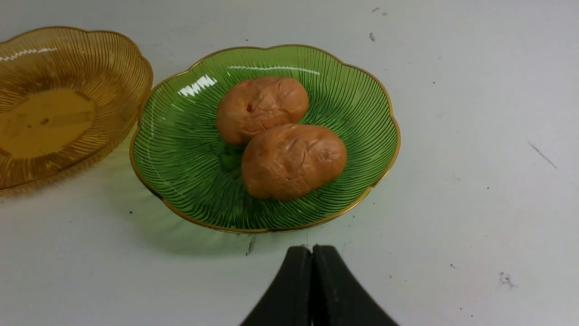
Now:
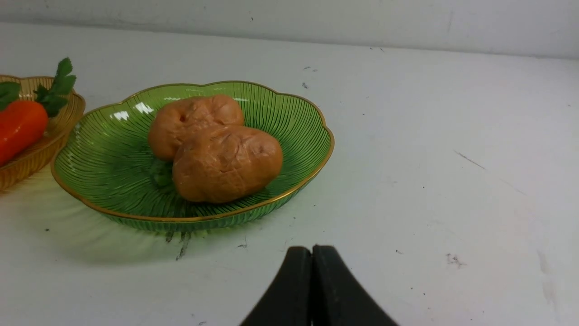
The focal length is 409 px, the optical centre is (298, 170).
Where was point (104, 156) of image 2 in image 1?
[174, 133]
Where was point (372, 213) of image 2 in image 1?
[430, 218]
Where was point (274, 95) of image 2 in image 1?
[339, 65]
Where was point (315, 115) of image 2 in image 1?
[381, 96]
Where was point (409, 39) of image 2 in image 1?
out of view
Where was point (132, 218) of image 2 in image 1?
[208, 226]
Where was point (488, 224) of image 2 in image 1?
[548, 240]
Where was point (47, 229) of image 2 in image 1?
[130, 211]
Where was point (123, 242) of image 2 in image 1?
[198, 232]
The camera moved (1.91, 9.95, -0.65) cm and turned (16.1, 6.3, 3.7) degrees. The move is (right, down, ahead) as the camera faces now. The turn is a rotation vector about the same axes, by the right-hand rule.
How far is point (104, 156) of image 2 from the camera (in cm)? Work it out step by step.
Match in image 1: (174, 133)
Lens distortion: small
Corrected for the turn = (174, 133) rotated by (-16.1, -6.3, -3.7) degrees = (122, 260)
Disparity in y = 260 - 156 = 104 px
Pixels from centre = 260 - 170 = 90 px
Depth = (focal length * move down - pixels from centre * move ahead) / disparity = (409 * 9.95 - 90 * (-0.65)) / 104 = (4069.55 - (-58.5)) / 104 = 4128.05 / 104 = 39.7 cm
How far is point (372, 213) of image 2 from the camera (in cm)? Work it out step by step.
Match in image 1: (430, 218)
Lens distortion: small
Corrected for the turn = (430, 218) rotated by (-16.1, -6.3, -3.7) degrees = (396, 331)
Disparity in y = 331 - 213 = 118 px
Pixels from centre = 331 - 170 = 161 px
Depth = (focal length * move down - pixels from centre * move ahead) / disparity = (409 * 9.95 - 161 * (-0.65)) / 118 = (4069.55 - (-104.65)) / 118 = 4174.2 / 118 = 35.4 cm
